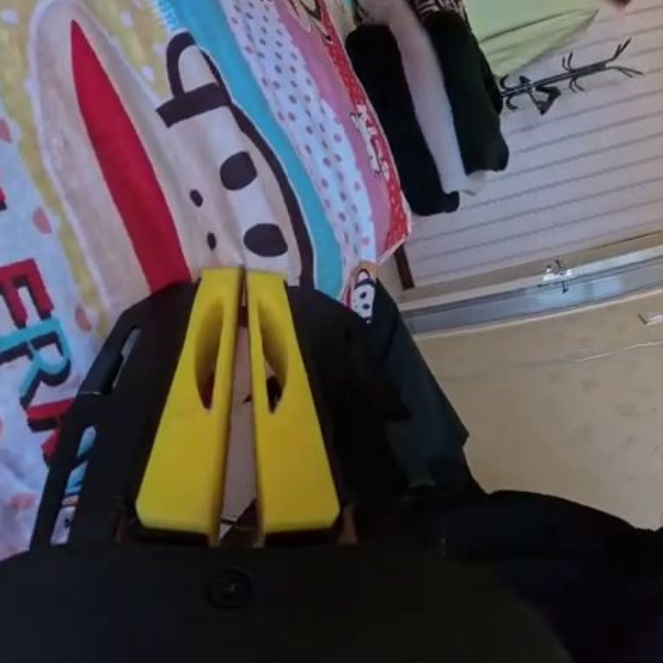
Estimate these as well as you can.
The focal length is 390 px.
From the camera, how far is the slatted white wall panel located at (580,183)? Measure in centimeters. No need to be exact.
Roughly 209 cm
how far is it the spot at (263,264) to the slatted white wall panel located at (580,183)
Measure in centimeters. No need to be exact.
Roughly 262 cm
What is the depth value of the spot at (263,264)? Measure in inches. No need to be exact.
Roughly 7 in
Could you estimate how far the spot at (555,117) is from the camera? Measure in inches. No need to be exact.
Roughly 77 in
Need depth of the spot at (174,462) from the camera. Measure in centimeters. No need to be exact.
Roughly 7 cm
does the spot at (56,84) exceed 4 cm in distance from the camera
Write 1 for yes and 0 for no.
1
